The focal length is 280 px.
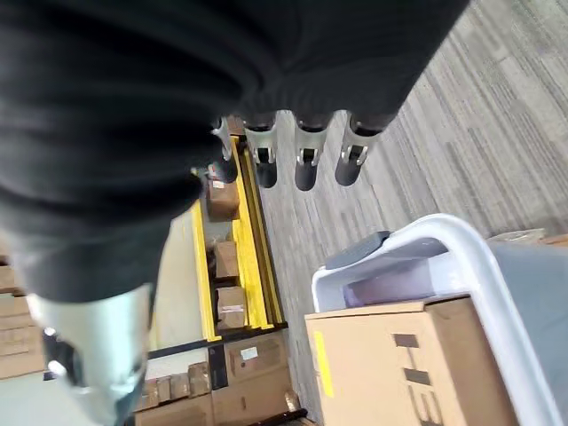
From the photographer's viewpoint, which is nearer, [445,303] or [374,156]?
[445,303]

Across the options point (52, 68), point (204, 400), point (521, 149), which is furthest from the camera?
point (204, 400)

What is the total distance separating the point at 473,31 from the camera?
72.4cm

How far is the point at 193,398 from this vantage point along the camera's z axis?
1794 mm

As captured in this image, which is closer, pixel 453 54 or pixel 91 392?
pixel 91 392

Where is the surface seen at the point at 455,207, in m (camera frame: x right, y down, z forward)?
(0.550, -0.057, 0.824)

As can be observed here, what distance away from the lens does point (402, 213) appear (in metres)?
1.006

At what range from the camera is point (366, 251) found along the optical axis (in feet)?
1.405

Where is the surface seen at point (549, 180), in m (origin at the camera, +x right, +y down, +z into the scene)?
(0.623, -0.102, 0.612)

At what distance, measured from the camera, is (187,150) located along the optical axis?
6.1 centimetres

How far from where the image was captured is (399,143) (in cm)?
98.5

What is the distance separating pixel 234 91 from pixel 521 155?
86.1cm

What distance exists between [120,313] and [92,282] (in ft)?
0.056

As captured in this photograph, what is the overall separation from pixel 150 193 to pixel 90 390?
6.9cm

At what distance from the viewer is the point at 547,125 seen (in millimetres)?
604

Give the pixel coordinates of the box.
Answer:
(461, 258)

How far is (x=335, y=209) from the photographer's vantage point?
140.2 cm

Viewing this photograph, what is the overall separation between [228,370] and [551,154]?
1913 mm
